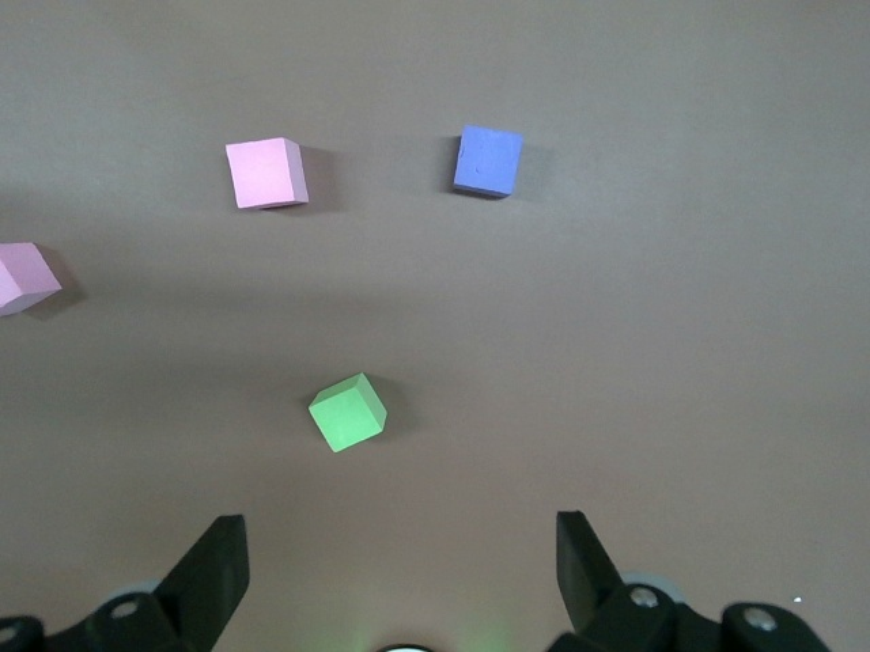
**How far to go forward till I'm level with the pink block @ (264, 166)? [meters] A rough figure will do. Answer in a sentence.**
The pink block @ (264, 166) lies ahead of the gripper tips, along the gripper axis, by 0.38 meters.

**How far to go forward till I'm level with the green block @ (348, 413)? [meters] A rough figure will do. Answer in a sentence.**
The green block @ (348, 413) lies ahead of the gripper tips, along the gripper axis, by 0.40 meters.

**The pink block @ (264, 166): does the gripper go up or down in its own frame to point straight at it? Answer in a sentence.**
To aim directly at the pink block @ (264, 166), the end effector must shift, in its own frame, up.

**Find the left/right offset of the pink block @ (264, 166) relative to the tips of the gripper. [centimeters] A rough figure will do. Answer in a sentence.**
The left/right gap between the gripper fingers and the pink block @ (264, 166) measures 16 centimeters left.

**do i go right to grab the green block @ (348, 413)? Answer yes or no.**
no

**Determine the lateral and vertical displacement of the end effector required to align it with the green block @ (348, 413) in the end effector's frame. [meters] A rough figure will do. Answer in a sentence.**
The sideways and vertical offset from the gripper's axis to the green block @ (348, 413) is 0.08 meters left and 0.08 meters down.

